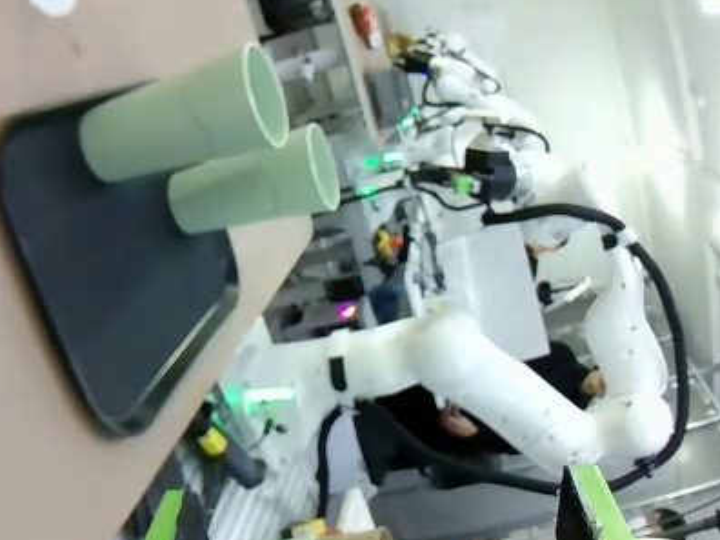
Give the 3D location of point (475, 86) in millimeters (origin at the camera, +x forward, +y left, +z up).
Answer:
(2433, -441, 694)

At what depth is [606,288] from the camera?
42.62 inches

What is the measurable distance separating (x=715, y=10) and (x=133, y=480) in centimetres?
351.0

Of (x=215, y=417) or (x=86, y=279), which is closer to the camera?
(x=86, y=279)

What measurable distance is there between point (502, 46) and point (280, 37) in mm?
2304

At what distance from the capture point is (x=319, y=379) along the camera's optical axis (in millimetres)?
1038

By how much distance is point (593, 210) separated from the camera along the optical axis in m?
1.04

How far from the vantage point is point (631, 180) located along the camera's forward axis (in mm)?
4946

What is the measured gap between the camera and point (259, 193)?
2.039ft

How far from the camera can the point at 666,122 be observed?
161.36 inches

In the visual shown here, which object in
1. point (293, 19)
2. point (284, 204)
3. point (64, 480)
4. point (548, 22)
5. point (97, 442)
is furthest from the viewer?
point (548, 22)

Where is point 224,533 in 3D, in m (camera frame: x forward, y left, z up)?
(0.901, 0.194, -0.384)

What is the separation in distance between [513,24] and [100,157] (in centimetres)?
478.8

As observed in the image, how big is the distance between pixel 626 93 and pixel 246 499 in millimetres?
4705

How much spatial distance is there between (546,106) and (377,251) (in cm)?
306.1

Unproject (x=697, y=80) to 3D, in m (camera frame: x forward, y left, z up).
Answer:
(3.494, -2.015, 1.110)

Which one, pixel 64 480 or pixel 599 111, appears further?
pixel 599 111

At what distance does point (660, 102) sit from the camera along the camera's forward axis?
4.12 meters

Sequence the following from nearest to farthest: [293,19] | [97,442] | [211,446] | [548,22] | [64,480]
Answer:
[64,480] → [97,442] → [211,446] → [293,19] → [548,22]

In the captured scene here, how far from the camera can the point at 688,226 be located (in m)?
4.09

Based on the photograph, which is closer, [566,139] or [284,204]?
[284,204]

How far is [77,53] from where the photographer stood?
0.53 metres

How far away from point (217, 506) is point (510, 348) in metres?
1.71
